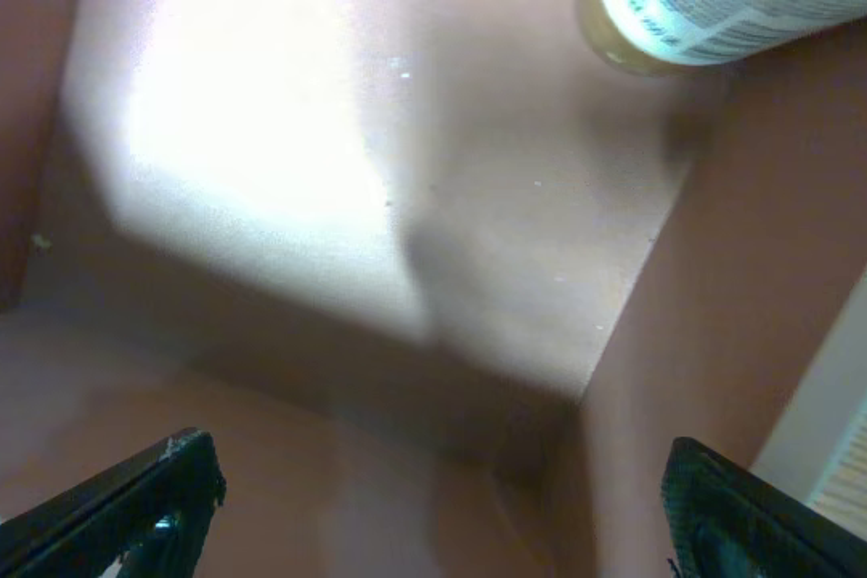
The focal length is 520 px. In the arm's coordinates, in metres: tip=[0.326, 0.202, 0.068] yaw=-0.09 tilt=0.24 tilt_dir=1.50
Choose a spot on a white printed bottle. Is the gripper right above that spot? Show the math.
White printed bottle: pixel (657, 37)
Where the gripper would land: (435, 347)
Error right in the picture: about 0.052 m
Error up in the picture: about 0.087 m
Picture right, in the arm's axes = (cos(yaw), sin(yaw)) = (cos(-0.09), sin(-0.09)) = (0.996, -0.090)
Picture up, in the arm's axes = (-sin(yaw), cos(yaw)) = (0.090, 0.996)
Move = error right * picture right + error up * picture up = 0.052 * (0.996, -0.090) + 0.087 * (0.090, 0.996) = (0.060, 0.082) m
Target = tip + move = (0.326, 0.202) + (0.060, 0.082) = (0.386, 0.284) m
Distance to move = sqrt(0.060^2 + 0.082^2) = 0.102 m
Lined up (within 0.02 m)? 0.102 >= 0.02, so no
